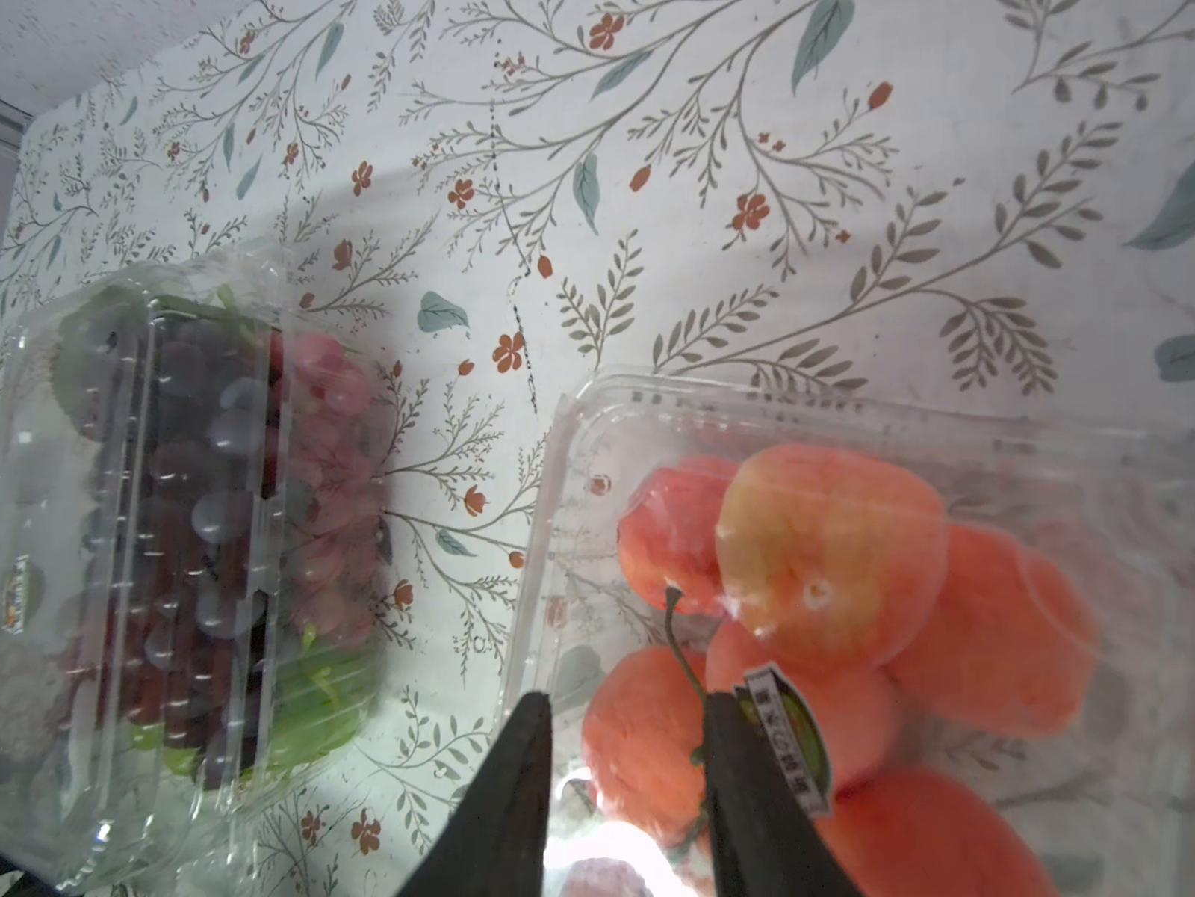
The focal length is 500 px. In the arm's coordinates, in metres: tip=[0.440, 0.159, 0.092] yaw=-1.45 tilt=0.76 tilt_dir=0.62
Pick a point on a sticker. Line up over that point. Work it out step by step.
Sticker: at (775, 708)
Where the gripper would land: (690, 678)
Error right in the picture ≈ 0.026 m
Error up in the picture ≈ 0.003 m
Picture right, in the arm's axes = (cos(yaw), sin(yaw)) = (cos(-1.45), sin(-1.45)) = (0.121, -0.993)
Picture up, in the arm's axes = (-sin(yaw), cos(yaw)) = (0.993, 0.121)
Move = error right · picture right + error up · picture up = 0.026 · (0.121, -0.993) + 0.003 · (0.993, 0.121) = (0.006, -0.025) m
New position = tip + move = (0.440, 0.159) + (0.006, -0.025) = (0.446, 0.134) m
Distance to move = √(0.006² + (-0.025)²) = 0.026 m
Lined up already (within 0.02 m)? 0.026 ≥ 0.02, so no
